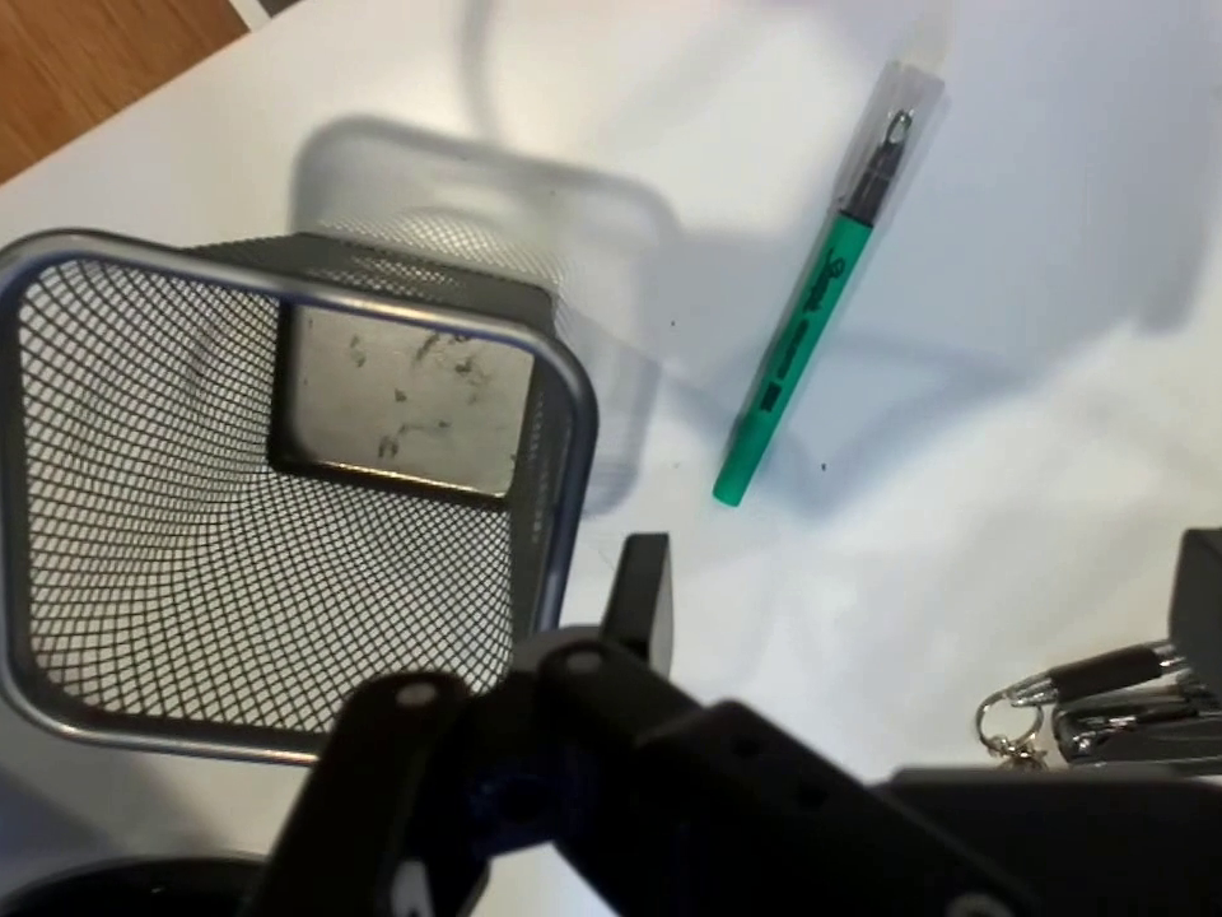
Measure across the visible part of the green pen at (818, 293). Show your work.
Real span ≈ 12.5 cm
Opposite edges: (719, 501), (908, 109)
Span in the image = √((908 − 719)² + (501 − 109)²) = 435 px
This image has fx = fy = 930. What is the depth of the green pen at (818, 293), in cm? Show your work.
Depth = focal length × real span / span in the image = 930 × 12.5 / 435 = 26.7 cm
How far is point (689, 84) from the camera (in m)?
0.250
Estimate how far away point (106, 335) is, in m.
0.173
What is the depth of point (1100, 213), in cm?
27.6
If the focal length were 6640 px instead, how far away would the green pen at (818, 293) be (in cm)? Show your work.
Depth = focal length × real span / span in the image = 6640 × 12.5 / 435 = 190.8 cm
